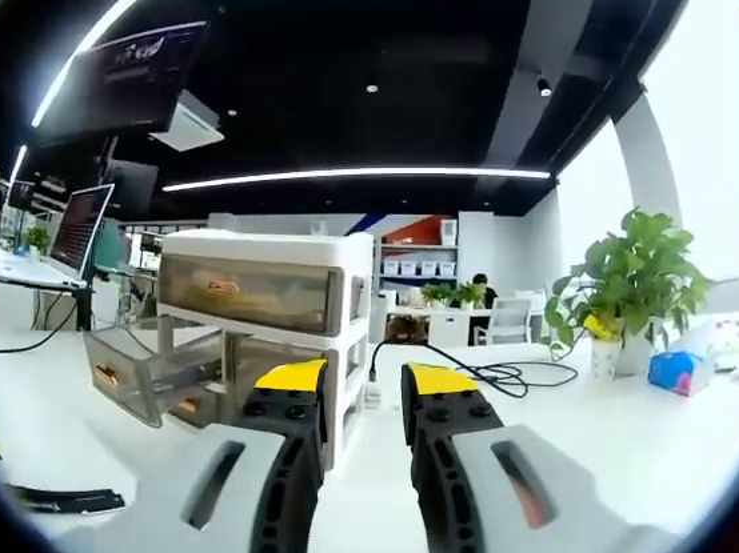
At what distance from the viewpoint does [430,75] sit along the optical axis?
207.5 centimetres

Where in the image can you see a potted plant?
(630,280)

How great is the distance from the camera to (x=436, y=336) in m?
2.870

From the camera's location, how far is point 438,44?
1670 mm

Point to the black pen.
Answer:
[64,497]

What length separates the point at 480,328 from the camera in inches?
112.79

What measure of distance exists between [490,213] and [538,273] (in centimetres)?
158.5

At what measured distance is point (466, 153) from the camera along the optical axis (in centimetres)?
346.3

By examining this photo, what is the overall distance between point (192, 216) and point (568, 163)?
6.972 metres

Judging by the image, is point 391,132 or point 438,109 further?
point 391,132

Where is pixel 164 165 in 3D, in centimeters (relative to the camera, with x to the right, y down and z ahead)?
(-364.0, -185.6, 373.7)

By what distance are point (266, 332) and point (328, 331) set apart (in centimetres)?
5.7

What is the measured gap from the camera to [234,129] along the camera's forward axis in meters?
3.030

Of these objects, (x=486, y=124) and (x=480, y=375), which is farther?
(x=486, y=124)

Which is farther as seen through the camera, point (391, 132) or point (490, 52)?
point (391, 132)

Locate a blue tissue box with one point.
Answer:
(672,371)

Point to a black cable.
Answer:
[484, 371]

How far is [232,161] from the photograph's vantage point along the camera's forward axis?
12.627ft

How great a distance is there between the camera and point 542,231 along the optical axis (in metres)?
4.058

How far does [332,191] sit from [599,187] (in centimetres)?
427.9

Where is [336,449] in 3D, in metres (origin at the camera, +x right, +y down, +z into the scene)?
(-0.029, 0.165, 0.228)
